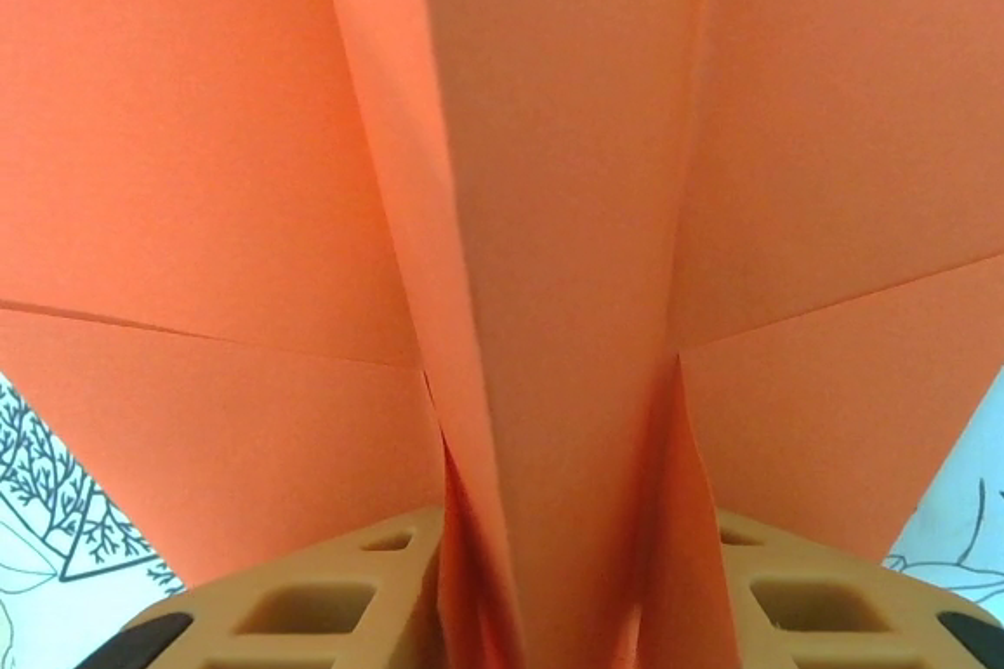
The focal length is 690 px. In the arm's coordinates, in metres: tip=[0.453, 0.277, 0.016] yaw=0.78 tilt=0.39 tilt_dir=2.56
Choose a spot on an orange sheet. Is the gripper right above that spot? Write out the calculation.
Orange sheet: pixel (325, 119)
Spot straight below the gripper: (561, 540)
Gap right in the picture: about -0.028 m
Gap up in the picture: about 0.056 m
Picture right, in the arm's axes = (cos(yaw), sin(yaw)) = (cos(0.78), sin(0.78)) = (0.711, 0.703)
Picture up, in the arm's axes = (-sin(yaw), cos(yaw)) = (-0.703, 0.711)
Move = gap right * picture right + gap up * picture up = -0.028 * (0.711, 0.703) + 0.056 * (-0.703, 0.711) = (-0.059, 0.020) m
Target = tip + move = (0.453, 0.277) + (-0.059, 0.020) = (0.394, 0.297) m
Length of the move = sqrt((-0.059)^2 + 0.020^2) = 0.062 m
Lined up (within 0.02 m)? 0.062 >= 0.02, so no
